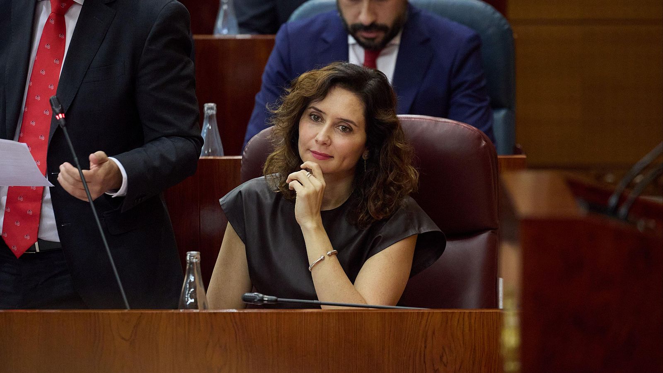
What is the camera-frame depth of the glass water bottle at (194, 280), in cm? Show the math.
Edge pixels: (194, 251), (193, 309)
True span across the line of sight ≈ 13.2 cm
Apparent span = √((194 − 193)² + (309 − 251)²) = 58 px
Focal length ≈ 3500 px
Depth = focal length × true span ÷ apparent span = 3500 × 13.2 ÷ 58 = 796.6 cm
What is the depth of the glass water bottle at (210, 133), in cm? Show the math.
Edge pixels: (211, 102), (211, 156)
True span across the line of sight ≈ 14.1 cm
Apparent span = 156 − 102 = 54 px
Depth = focal length × true span ÷ apparent span = 3500 × 14.1 ÷ 54 = 913.9 cm
